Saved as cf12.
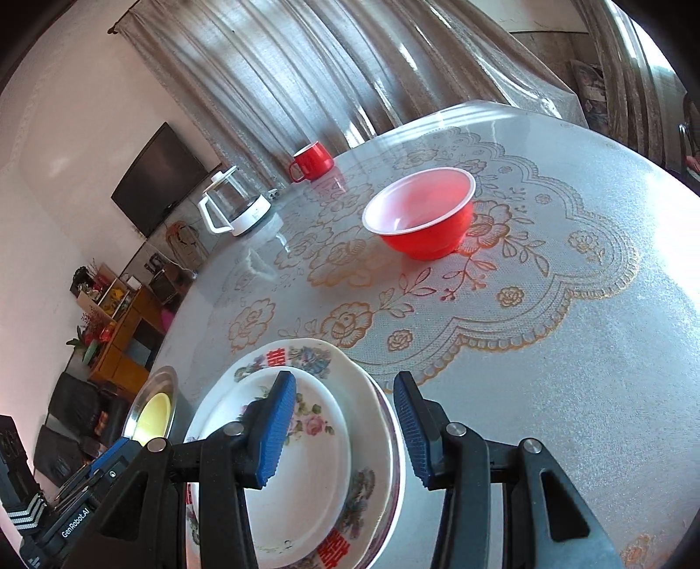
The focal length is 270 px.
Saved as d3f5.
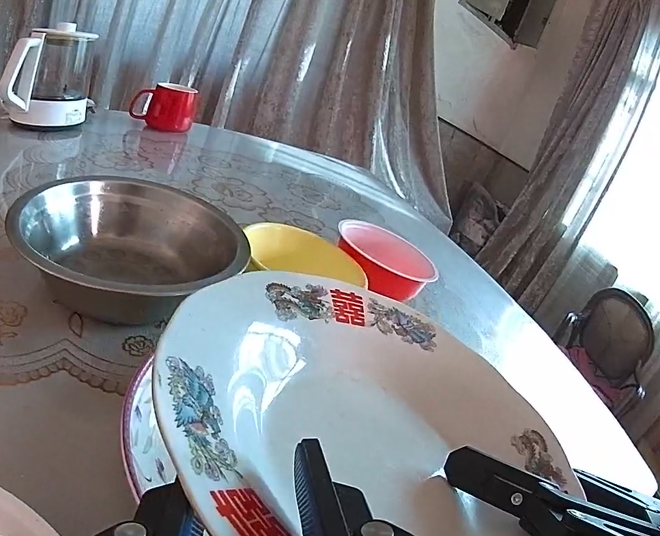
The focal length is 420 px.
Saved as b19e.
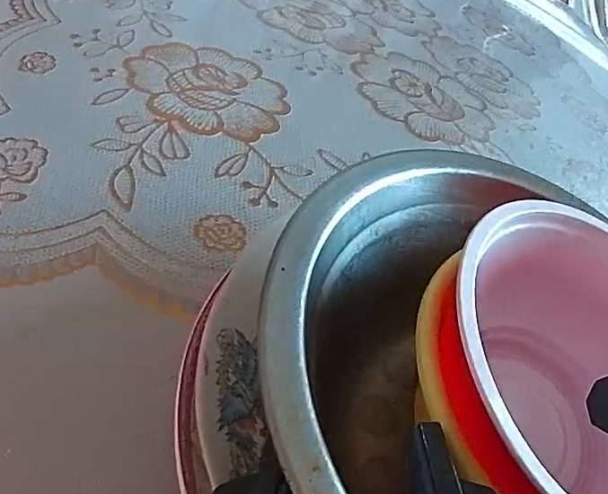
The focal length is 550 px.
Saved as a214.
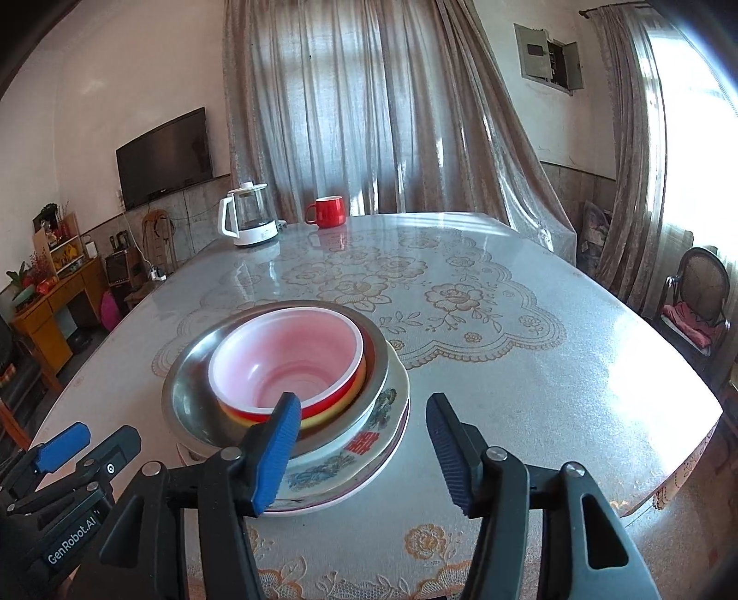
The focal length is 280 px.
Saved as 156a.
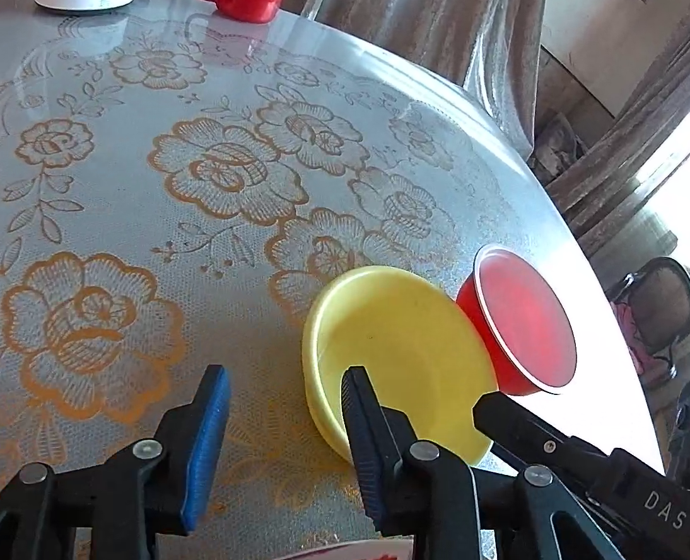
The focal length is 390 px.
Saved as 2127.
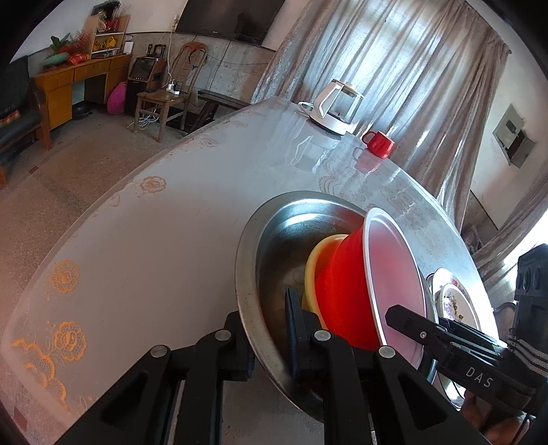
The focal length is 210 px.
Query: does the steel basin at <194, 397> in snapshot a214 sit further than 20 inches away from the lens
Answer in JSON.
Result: {"result": false}
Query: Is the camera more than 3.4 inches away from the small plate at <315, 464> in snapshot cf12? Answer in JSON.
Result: {"result": true}
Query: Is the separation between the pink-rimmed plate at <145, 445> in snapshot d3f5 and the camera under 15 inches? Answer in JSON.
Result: {"result": true}
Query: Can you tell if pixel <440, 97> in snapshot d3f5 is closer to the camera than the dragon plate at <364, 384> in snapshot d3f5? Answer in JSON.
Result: {"result": false}
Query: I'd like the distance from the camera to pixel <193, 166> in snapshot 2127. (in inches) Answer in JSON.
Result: {"result_in": 8.4}
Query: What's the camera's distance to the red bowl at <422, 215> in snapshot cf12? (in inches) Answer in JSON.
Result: {"result_in": 10.7}
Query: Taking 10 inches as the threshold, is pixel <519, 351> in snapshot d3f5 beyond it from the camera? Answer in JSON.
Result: {"result": true}
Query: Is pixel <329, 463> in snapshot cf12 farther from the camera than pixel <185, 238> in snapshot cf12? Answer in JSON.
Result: {"result": false}
